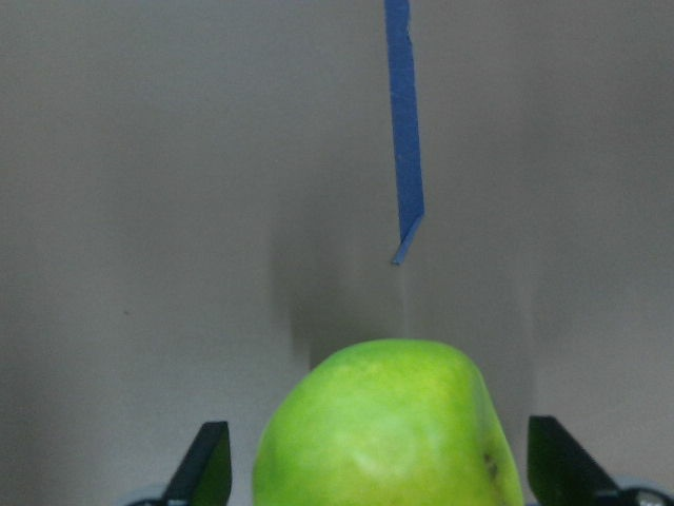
Query: Is the camera closer to the point at (323, 482) than to the point at (332, 148)? Reply YES or NO.
Result: YES.
Query: So how far away from us is the point at (152, 295) in this picture?
Result: I'd estimate 18.6 centimeters.
Query: What's the distance between the point at (476, 158) and the point at (147, 103)?
Result: 12.6 centimeters
Query: camera to the point at (476, 158) distance pls
Result: Around 18.1 centimeters.
Query: Could you estimate how far the point at (67, 380) is from the camera?
Result: Estimated at 18.8 centimeters.
Query: Tell me how far it is between the point at (149, 361) and the point at (323, 482).
Result: Just about 8.7 centimeters.
Query: What distance is the point at (147, 103) from the camera at?
Result: Roughly 18.7 centimeters.
